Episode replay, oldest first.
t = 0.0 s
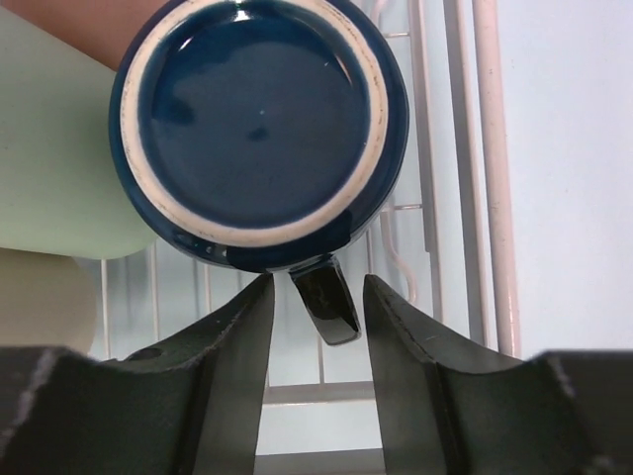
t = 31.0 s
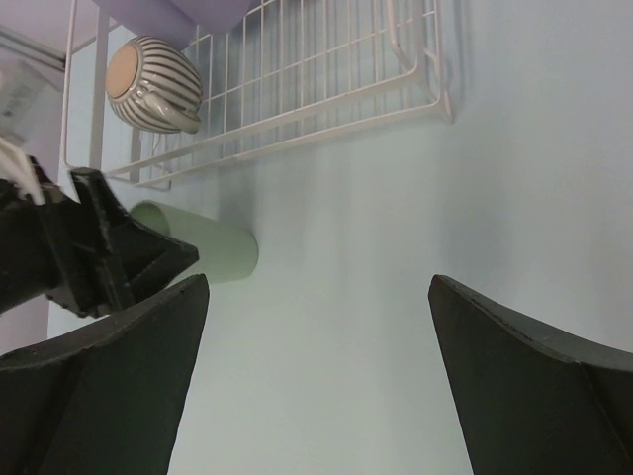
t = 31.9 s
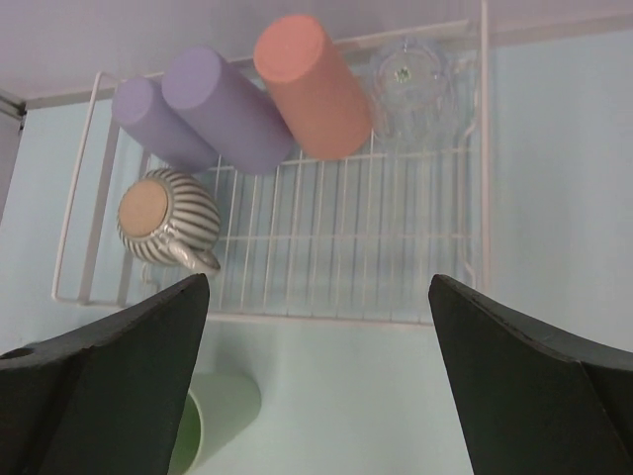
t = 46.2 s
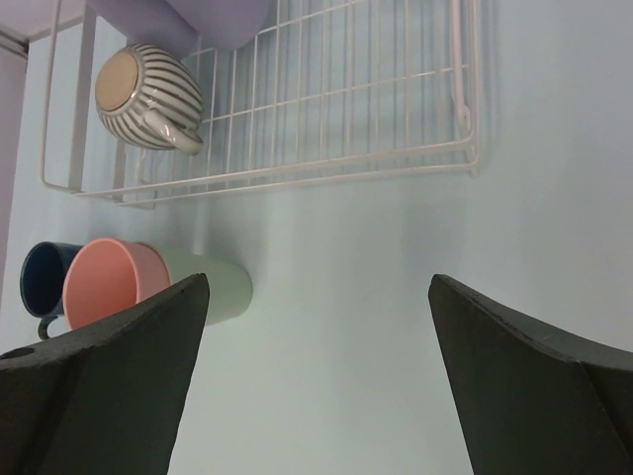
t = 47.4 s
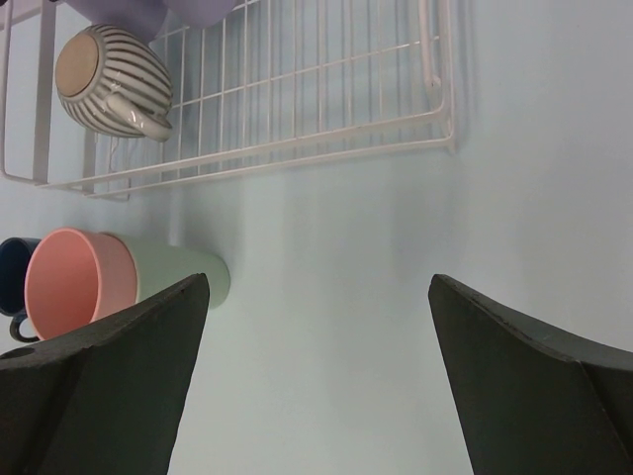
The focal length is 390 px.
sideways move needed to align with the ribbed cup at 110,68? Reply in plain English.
Roughly 18.4 centimeters left.
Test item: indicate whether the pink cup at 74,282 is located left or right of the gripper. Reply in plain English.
Left, as far as I can tell.
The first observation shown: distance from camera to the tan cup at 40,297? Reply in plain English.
The depth is 15.6 centimeters.
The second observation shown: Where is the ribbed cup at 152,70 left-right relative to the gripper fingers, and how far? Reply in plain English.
Best guess: 17.2 centimeters left.
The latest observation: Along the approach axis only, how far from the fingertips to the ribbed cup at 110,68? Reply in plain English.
24.8 centimeters from the fingertips.
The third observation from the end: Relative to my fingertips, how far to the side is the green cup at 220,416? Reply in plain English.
Just about 8.7 centimeters left.
